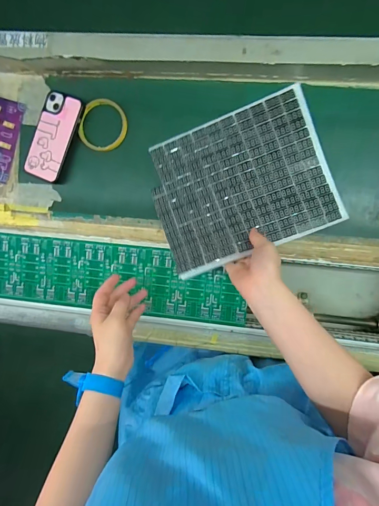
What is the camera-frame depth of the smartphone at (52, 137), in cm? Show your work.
Edges: (66, 96), (38, 178)
True span across the view ≈ 14.7 cm
Span in pixels = √((66 - 38)² + (178 - 96)²) = 87 px
Focal length ≈ 320 px
Depth = focal length × true span / span in pixels = 320 × 14.7 / 87 = 54.1 cm
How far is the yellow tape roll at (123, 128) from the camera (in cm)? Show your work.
Edges: (102, 98), (102, 152)
True span across the view ≈ 9.1 cm
Span in pixels = 152 - 98 = 54 px
Depth = focal length × true span / span in pixels = 320 × 9.1 / 54 = 53.9 cm
